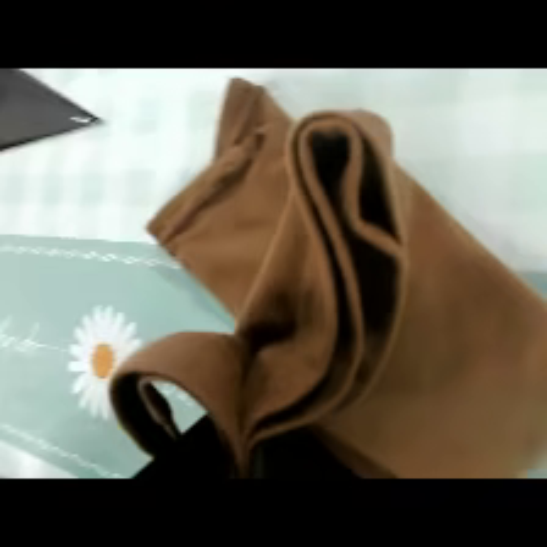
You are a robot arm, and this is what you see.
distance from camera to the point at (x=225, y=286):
0.511m.
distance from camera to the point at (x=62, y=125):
0.717m.
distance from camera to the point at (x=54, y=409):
0.669m.
